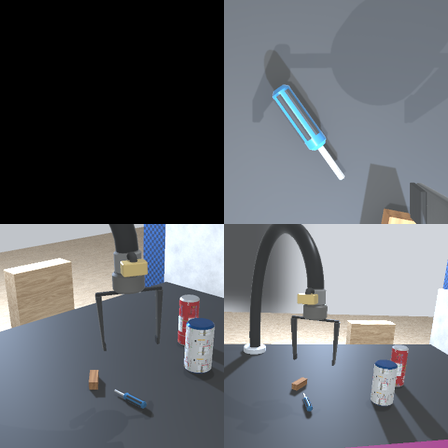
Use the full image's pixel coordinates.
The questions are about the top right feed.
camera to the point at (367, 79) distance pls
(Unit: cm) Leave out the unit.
29.2
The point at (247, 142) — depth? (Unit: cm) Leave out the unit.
28.5
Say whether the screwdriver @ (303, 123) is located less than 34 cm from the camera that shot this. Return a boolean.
True
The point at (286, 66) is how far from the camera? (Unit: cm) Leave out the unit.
28.5
